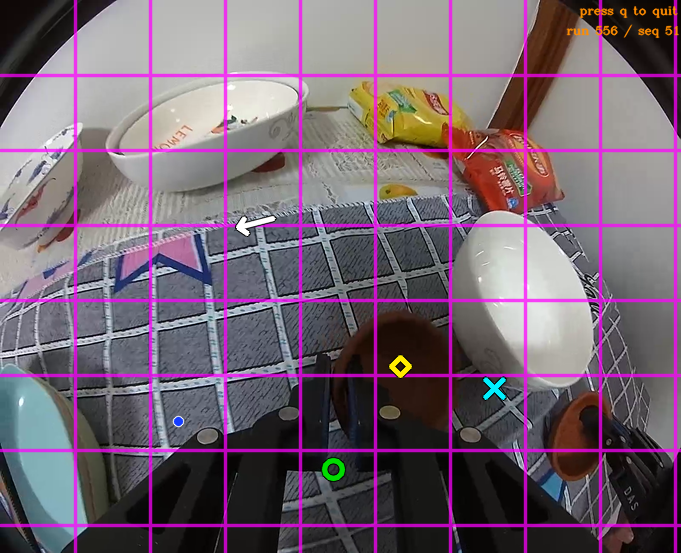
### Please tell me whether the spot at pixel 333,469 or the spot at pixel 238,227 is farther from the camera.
spot at pixel 238,227

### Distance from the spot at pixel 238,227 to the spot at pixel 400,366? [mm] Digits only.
138

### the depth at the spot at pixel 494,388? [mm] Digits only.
149

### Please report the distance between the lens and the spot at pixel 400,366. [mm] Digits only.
128

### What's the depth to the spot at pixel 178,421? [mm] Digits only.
117

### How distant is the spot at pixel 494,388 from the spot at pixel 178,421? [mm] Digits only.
202

